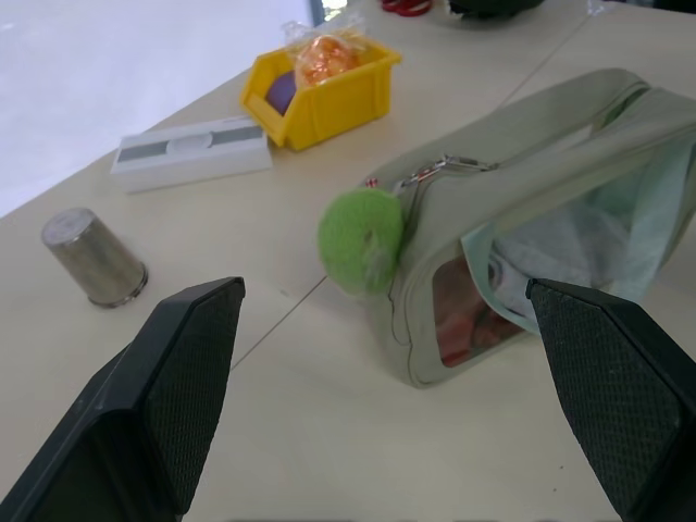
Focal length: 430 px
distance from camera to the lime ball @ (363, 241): 219 mm
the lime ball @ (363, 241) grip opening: 46 mm
